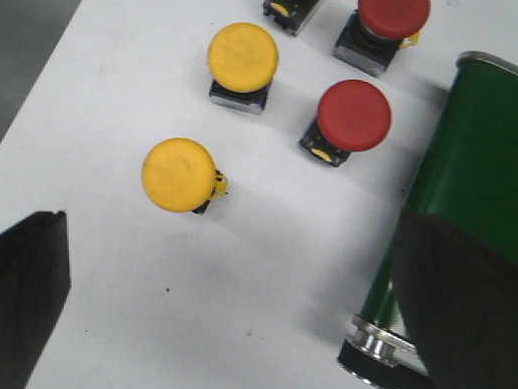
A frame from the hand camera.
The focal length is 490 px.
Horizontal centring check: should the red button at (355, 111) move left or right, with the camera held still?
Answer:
left
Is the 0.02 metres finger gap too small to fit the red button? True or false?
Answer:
true
